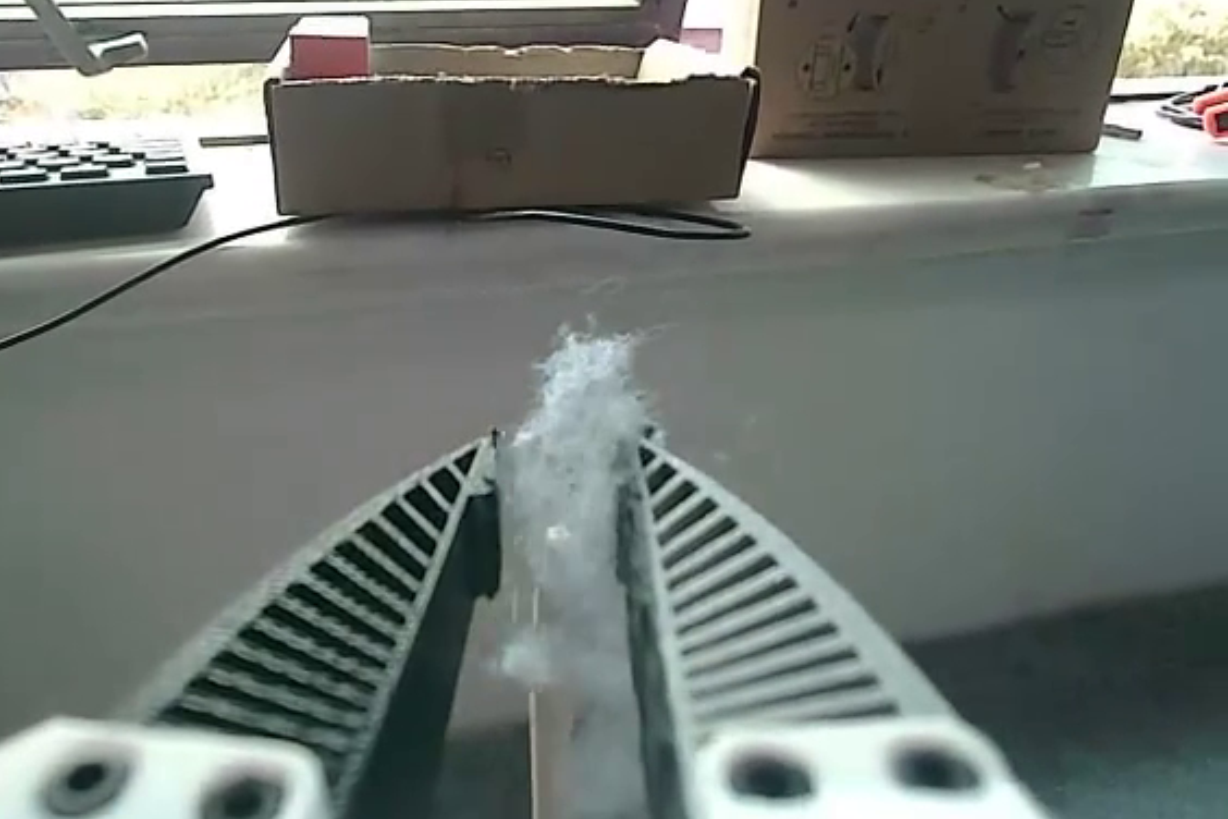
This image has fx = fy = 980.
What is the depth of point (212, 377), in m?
0.381
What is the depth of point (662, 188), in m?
0.378
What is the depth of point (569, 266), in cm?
38.4
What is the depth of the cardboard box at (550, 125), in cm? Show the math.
True span: about 17.6 cm
Endpoints: (271, 131), (752, 121)
Span in pixels = sqrt((752 - 271)^2 + (131 - 121)^2) = 481 px
Distance from the camera = focal length * true span / span in pixels = 980 * 17.6 / 481 = 35.9 cm
